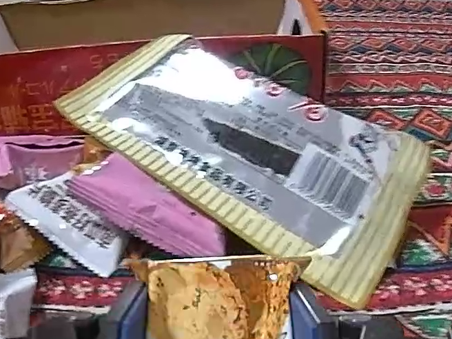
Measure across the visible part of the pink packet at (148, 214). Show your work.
Physical span: about 2.5 cm
Edges: (134, 234), (167, 189)
Apparent span = sqrt((167 - 134)^2 + (234 - 189)^2) = 56 px
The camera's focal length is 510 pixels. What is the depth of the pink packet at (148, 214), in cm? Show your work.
Depth = focal length * physical span / apparent span = 510 * 2.5 / 56 = 22.8 cm
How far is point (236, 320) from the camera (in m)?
0.127
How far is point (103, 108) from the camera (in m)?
0.253
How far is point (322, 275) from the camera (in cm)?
20.3
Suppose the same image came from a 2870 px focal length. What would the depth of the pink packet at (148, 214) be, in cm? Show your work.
Depth = focal length * physical span / apparent span = 2870 * 2.5 / 56 = 128.1 cm
